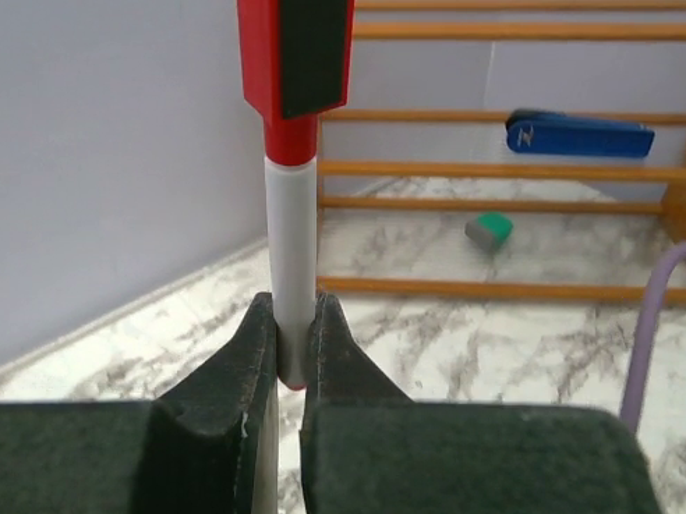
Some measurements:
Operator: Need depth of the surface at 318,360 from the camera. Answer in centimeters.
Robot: ~9.8 cm.
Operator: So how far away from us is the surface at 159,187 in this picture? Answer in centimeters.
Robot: ~60.9 cm.
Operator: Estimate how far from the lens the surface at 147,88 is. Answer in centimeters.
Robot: ~53.8 cm.
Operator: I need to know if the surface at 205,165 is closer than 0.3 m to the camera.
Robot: No.
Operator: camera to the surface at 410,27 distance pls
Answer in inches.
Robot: ~21.1 in.
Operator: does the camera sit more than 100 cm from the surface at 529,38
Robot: No.
